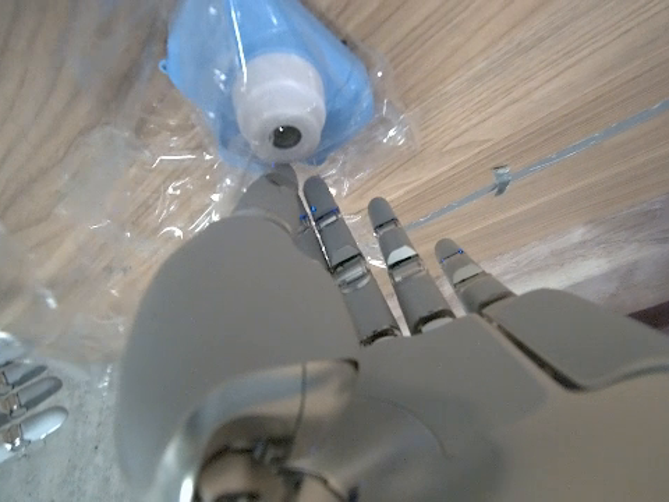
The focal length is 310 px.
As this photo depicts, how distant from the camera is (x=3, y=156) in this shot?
0.157 meters

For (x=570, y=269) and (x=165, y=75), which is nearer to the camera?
(x=165, y=75)

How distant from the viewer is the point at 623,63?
194mm

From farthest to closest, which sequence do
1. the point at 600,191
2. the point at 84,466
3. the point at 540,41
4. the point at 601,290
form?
1. the point at 84,466
2. the point at 601,290
3. the point at 600,191
4. the point at 540,41

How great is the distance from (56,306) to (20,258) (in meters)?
0.123

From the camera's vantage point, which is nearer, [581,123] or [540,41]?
[540,41]

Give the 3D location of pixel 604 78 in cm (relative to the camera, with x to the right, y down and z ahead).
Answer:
(17.1, -10.0, 20.3)

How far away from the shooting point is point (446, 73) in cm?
17.2

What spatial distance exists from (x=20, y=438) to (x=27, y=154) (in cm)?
18.1

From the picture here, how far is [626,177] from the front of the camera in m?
0.353

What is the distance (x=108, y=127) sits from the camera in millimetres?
155

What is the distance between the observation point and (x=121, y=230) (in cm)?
23.7

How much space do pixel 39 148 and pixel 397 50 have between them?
0.186m

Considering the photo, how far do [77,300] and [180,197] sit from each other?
22.8 centimetres

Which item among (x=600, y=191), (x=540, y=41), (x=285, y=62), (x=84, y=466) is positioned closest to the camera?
(x=285, y=62)

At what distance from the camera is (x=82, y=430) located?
0.602m

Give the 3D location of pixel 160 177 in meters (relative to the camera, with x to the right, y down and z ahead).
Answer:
(-0.110, -0.042, 0.195)

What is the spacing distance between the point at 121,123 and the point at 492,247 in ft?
1.580

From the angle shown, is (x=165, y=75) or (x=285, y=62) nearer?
(x=285, y=62)

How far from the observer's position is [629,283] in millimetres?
424

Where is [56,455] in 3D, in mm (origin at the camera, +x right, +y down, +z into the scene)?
(-526, 355, 568)

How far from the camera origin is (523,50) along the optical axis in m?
0.170
